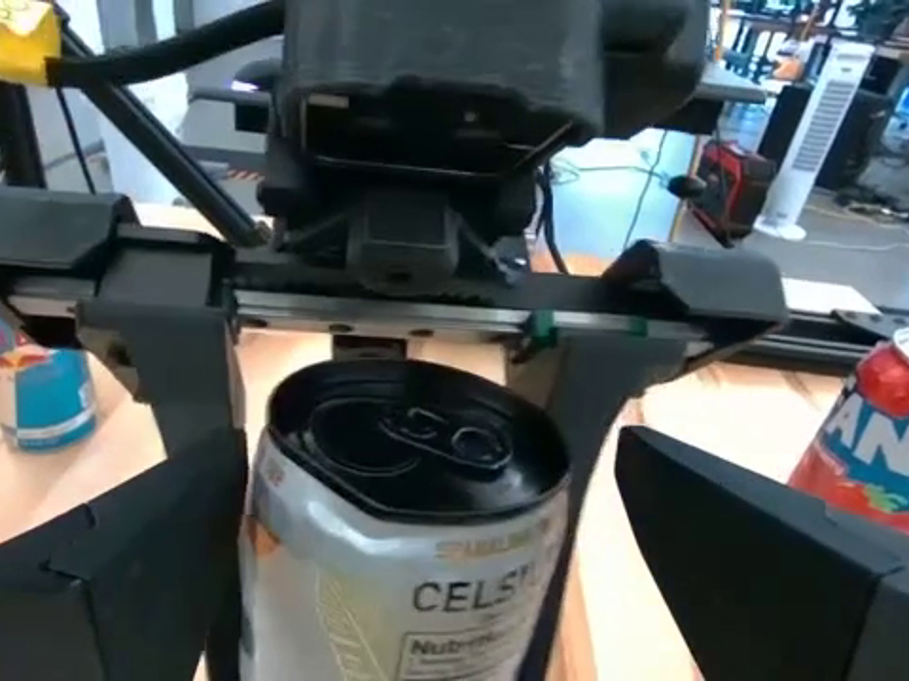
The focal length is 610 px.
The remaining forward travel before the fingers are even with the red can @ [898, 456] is 0.138 meters.
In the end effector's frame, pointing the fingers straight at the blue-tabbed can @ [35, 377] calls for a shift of 0.192 meters to the left and 0.072 meters down.
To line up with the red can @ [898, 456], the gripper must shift right.
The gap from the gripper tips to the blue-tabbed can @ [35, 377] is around 0.283 meters.
